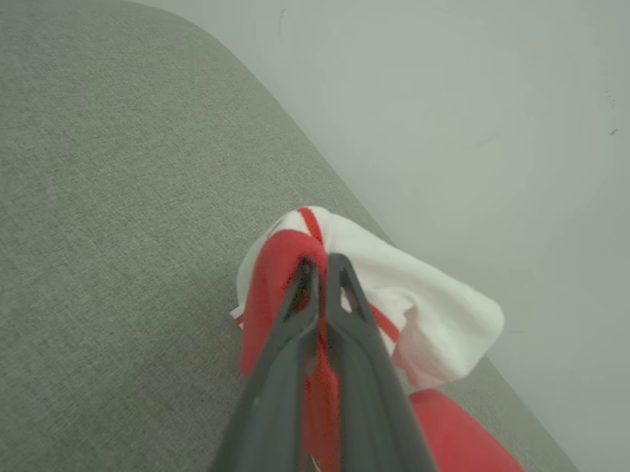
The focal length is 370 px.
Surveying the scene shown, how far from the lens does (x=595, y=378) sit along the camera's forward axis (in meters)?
0.519

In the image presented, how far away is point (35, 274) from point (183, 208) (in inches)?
3.56

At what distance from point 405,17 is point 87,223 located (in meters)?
0.467

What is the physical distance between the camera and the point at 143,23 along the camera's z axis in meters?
0.335

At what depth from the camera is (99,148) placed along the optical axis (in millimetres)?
214

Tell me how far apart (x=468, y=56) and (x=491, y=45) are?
0.093 ft

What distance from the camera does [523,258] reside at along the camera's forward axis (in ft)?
1.672

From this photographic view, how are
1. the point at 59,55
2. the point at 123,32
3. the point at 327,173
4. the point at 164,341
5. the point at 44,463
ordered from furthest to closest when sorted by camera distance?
the point at 327,173 → the point at 123,32 → the point at 59,55 → the point at 164,341 → the point at 44,463

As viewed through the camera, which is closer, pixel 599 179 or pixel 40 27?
pixel 40 27

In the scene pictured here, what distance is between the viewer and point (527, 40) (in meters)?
0.434

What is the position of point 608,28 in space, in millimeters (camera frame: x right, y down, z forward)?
(331, -235, 401)

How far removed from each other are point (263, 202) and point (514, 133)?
1.202 ft

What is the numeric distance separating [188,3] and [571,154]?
0.606m

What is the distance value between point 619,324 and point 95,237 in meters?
0.630

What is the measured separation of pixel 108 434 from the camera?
13.9cm

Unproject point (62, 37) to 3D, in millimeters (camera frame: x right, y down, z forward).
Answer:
(-174, -138, 251)

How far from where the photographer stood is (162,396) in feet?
0.520

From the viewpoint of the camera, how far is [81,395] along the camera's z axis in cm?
14.0

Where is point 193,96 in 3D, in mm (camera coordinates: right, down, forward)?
(-102, -118, 312)

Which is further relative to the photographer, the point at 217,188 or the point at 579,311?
the point at 579,311

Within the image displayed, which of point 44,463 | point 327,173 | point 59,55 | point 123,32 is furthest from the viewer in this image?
point 327,173

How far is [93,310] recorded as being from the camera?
0.161 m

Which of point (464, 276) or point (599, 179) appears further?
point (464, 276)
